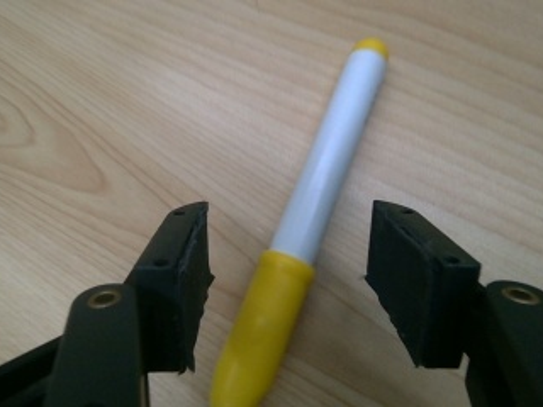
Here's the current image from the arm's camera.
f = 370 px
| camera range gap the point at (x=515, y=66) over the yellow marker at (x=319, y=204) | 3 cm |
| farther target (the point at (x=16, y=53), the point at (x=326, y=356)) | the point at (x=16, y=53) |
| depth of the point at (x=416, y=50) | 15 cm |
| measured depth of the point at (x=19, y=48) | 15 cm |
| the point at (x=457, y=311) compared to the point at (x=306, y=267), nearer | the point at (x=457, y=311) |
